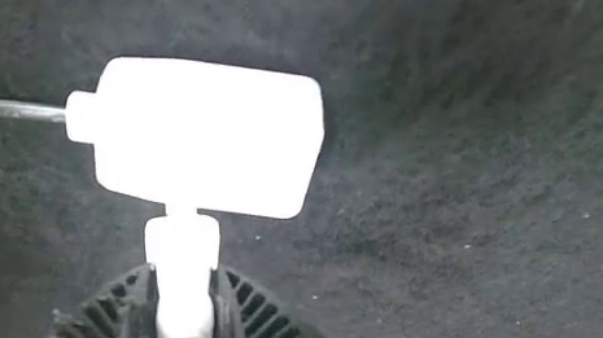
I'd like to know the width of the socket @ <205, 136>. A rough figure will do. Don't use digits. Thirty-two millimetres
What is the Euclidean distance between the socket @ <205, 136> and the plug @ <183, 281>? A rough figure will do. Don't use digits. Thirty-two millimetres
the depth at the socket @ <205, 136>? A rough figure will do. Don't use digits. One hundred twenty-seven millimetres
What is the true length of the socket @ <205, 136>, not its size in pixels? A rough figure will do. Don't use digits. Fifty-eight millimetres
